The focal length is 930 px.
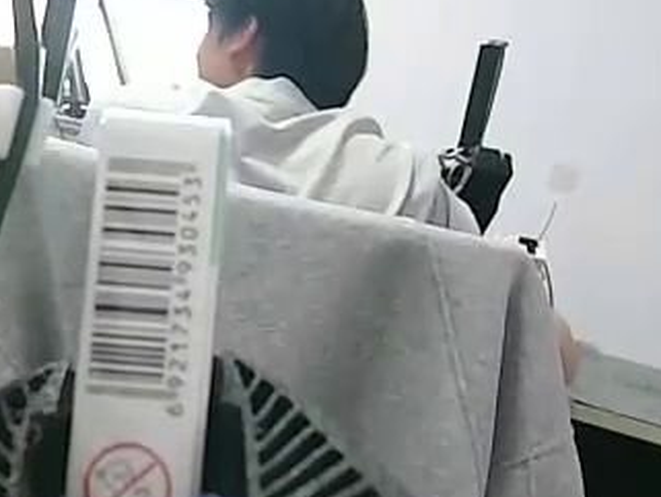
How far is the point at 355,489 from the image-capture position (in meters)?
0.103

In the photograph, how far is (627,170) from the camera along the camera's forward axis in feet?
5.615

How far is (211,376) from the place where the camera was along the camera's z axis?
125 millimetres

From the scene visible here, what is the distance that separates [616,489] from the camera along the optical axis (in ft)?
4.854

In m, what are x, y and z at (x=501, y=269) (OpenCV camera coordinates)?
(0.097, 0.012, 0.558)

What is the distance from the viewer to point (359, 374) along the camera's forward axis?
1.810ft

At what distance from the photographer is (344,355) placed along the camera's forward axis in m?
0.550

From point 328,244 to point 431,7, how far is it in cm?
141.3

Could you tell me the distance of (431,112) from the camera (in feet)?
6.077

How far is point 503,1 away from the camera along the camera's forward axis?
1812 millimetres

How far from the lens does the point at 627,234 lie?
1708mm

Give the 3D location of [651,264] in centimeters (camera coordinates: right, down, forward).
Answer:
(54.0, 2.7, 169.1)

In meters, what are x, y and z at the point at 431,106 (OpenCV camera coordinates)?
(0.194, -0.277, 1.853)

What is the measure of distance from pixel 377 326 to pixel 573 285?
1.254 m
